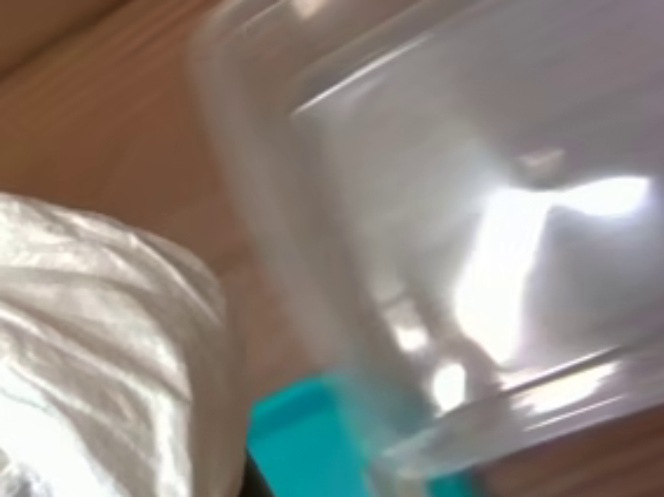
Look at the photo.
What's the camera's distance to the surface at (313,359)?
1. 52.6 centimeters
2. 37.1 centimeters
2

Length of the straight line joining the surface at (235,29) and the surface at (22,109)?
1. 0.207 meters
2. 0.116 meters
1

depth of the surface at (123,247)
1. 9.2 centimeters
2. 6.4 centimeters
1

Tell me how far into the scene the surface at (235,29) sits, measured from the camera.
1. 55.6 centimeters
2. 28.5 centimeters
2

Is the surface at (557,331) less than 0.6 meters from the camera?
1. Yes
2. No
1

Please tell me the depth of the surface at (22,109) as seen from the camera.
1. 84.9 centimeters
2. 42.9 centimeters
2

